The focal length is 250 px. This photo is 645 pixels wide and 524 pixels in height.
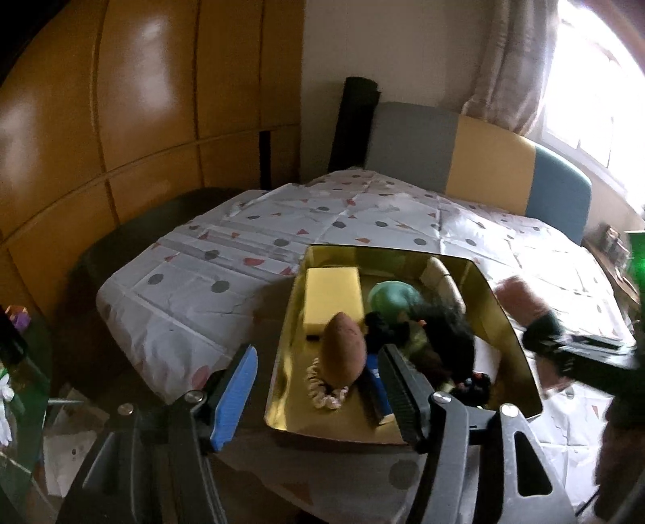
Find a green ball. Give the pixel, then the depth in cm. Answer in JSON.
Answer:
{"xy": [392, 296], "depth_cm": 29.2}

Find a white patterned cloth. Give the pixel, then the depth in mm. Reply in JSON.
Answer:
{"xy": [242, 274], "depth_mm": 381}

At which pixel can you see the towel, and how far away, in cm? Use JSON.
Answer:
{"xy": [519, 298], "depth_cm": 15.5}

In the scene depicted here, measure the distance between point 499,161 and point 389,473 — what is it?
43.09 inches

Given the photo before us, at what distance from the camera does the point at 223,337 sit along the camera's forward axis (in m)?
0.280

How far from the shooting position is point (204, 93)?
651 mm

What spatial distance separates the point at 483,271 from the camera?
0.416 m

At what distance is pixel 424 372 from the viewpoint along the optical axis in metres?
0.249

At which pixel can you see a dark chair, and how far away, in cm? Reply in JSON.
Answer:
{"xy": [133, 237], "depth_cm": 49.0}

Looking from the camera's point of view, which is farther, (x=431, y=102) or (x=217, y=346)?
(x=431, y=102)

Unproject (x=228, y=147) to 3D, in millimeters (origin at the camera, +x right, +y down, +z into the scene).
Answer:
(-374, -566, 888)

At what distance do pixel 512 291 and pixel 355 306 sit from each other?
6.92 inches

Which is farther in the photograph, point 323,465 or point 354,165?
point 354,165

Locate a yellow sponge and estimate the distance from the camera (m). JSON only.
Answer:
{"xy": [332, 296], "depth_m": 0.299}

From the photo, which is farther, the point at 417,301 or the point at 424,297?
the point at 424,297

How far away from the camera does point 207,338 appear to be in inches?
10.91

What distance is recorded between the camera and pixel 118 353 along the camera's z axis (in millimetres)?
663

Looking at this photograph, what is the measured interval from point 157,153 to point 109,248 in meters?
0.370

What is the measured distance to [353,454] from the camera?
0.181 metres

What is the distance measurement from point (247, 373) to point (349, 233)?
0.430m

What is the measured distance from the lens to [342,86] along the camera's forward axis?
41.37 inches

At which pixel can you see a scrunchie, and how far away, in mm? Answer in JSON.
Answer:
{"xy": [322, 394], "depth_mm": 214}

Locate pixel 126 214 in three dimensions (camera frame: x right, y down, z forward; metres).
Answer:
(-0.592, -0.208, 0.584)
